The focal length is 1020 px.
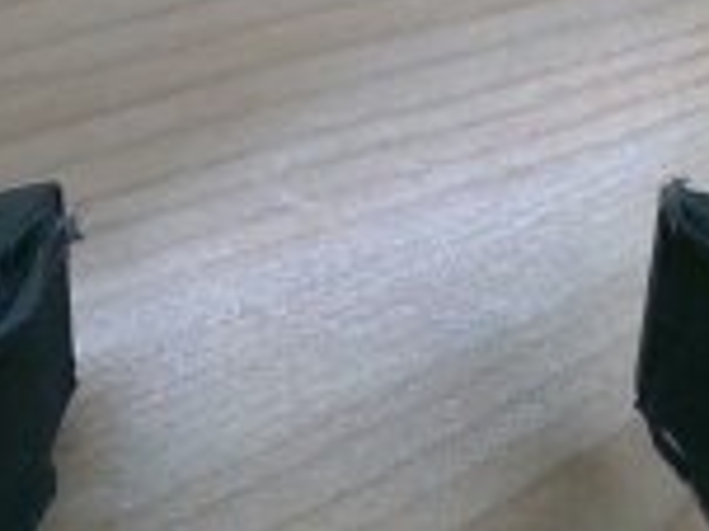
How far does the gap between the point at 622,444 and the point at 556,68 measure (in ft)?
0.174

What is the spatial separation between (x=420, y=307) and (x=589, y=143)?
0.114 feet

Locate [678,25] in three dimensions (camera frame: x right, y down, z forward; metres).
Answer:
(0.046, -0.035, 0.149)

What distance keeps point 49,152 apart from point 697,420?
0.079 m

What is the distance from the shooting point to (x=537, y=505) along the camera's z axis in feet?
0.366

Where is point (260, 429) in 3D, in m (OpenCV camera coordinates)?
(-0.010, 0.017, 0.110)

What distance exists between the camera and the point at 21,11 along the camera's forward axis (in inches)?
5.20

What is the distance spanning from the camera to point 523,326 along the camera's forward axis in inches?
4.78

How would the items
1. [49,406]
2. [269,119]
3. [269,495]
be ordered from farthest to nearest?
[269,119]
[269,495]
[49,406]

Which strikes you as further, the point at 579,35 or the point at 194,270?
the point at 579,35

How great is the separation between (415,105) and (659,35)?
1.55 inches

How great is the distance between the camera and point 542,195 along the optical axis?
13.1 cm

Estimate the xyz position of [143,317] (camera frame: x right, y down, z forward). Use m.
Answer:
(-0.024, 0.006, 0.114)

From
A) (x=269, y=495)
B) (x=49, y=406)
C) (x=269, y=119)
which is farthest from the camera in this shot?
(x=269, y=119)

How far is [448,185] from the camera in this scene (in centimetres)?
12.9

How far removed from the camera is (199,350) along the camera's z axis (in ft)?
0.372

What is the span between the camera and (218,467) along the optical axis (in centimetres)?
10.8

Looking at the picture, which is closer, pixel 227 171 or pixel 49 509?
pixel 49 509

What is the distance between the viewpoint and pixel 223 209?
0.402 feet

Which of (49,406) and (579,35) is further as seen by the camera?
(579,35)

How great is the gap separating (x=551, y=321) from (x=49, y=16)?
76 millimetres

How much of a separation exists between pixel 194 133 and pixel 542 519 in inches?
2.39

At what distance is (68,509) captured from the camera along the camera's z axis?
103mm
